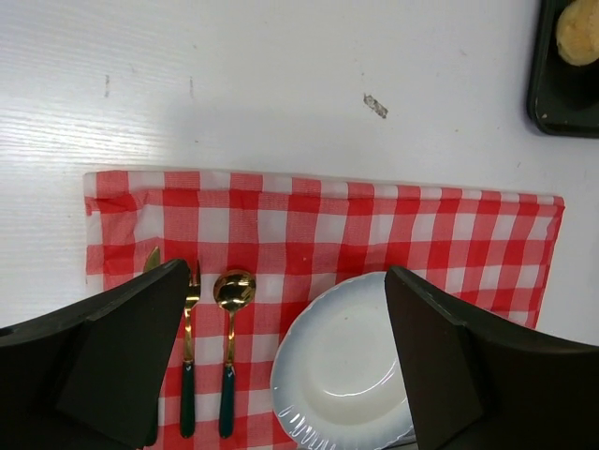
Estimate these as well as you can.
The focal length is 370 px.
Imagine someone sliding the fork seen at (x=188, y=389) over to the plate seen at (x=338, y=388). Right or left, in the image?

right

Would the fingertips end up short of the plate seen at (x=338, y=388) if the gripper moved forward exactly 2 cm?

yes

